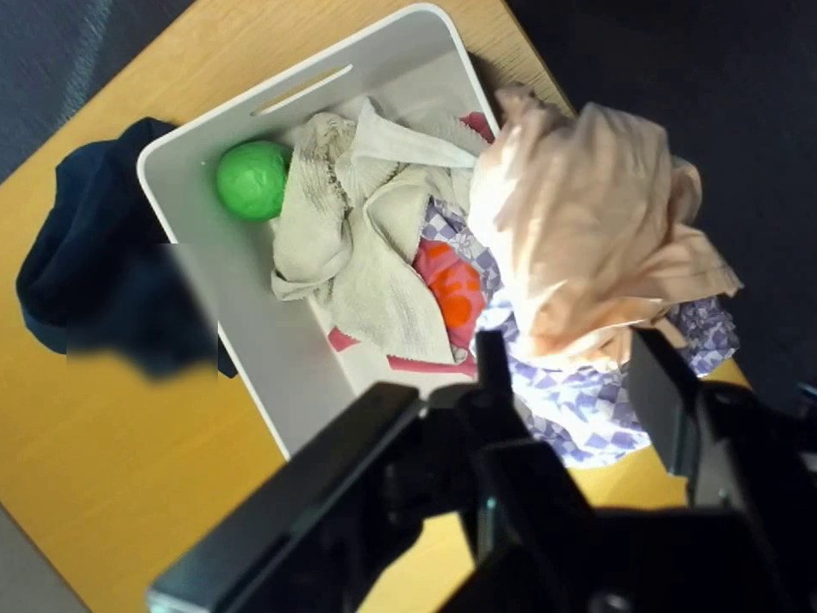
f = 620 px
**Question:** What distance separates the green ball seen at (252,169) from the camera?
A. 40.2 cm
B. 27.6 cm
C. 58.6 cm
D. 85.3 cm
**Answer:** C

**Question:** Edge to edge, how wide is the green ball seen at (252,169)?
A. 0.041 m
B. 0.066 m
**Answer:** B

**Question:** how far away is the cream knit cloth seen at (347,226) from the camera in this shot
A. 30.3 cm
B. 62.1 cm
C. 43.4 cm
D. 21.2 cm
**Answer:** B

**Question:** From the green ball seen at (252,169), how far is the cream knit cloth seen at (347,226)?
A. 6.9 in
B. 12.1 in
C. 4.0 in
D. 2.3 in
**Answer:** C

